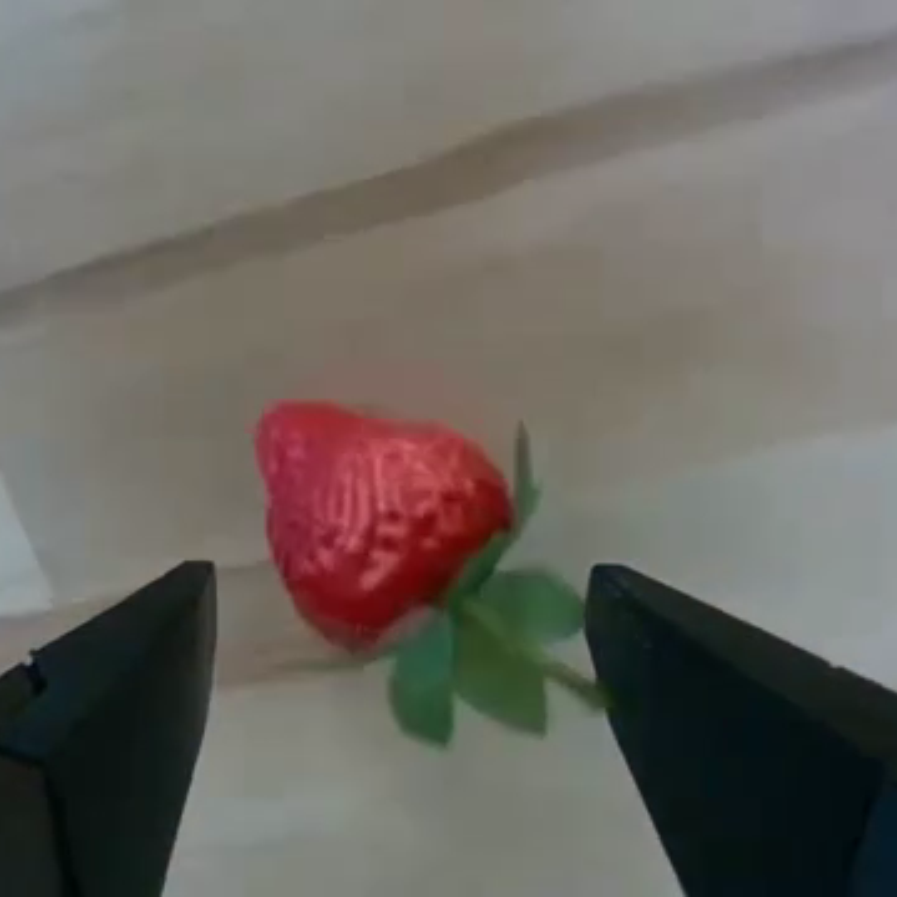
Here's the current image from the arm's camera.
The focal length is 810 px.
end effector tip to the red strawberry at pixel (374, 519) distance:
1.1 centimetres
